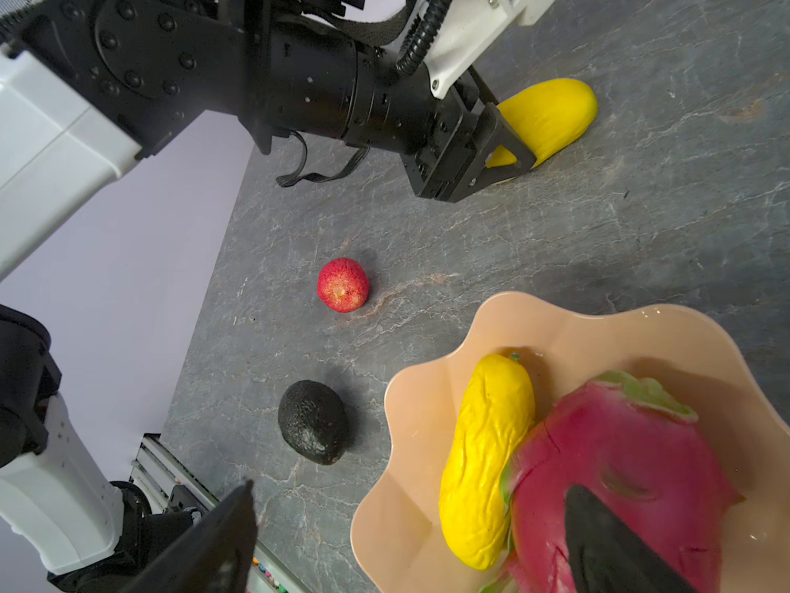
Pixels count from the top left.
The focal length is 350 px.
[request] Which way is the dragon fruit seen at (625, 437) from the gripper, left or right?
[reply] Right
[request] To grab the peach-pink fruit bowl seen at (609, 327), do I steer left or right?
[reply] Right
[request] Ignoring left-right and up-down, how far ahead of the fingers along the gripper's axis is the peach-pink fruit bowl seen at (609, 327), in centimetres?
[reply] 10.6 centimeters
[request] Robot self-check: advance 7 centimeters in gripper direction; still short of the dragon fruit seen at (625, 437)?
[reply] No
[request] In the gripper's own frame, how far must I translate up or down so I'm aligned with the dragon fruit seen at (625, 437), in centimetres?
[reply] Down: 2.2 centimeters
